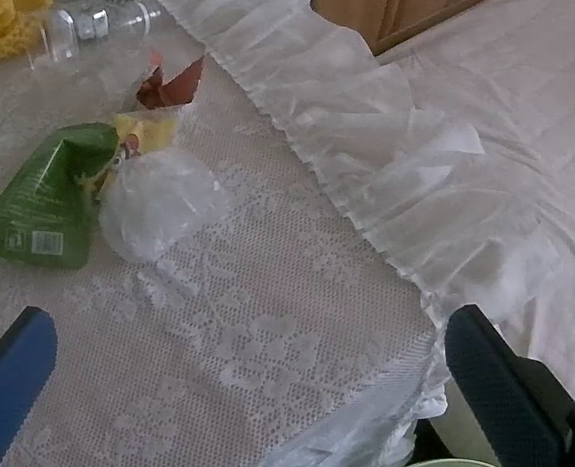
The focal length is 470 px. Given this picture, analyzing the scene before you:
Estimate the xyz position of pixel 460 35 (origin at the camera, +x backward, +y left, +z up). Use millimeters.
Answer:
(-792, -335, 364)

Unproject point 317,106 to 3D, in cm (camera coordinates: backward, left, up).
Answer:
(-30.0, -2.0, 8.3)

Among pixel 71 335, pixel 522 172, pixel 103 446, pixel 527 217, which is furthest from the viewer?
pixel 522 172

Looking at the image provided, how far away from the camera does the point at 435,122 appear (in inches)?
10.66

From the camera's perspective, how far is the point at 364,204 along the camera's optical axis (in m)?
0.27

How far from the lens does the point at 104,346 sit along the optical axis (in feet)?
0.78

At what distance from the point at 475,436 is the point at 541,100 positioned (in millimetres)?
566

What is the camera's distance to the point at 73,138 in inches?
10.39

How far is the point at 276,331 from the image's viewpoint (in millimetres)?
242

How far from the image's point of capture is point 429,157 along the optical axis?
266 mm

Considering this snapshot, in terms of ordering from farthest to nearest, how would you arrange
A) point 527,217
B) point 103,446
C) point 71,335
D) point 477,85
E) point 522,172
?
point 477,85 → point 522,172 → point 527,217 → point 71,335 → point 103,446

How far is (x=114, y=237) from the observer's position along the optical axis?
0.23 metres

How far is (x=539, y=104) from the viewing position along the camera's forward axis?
72.0 centimetres

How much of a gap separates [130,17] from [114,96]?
9.6 cm

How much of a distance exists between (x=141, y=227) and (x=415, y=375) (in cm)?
18.0

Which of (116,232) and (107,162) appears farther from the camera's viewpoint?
(107,162)

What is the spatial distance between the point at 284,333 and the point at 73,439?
0.13 meters

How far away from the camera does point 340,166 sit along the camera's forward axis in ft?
0.92

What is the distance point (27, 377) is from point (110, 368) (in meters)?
0.15

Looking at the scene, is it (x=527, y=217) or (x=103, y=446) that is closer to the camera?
(x=103, y=446)

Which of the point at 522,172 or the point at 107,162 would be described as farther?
the point at 522,172

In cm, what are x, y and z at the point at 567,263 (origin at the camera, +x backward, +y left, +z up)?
(-59.4, -40.6, -5.4)
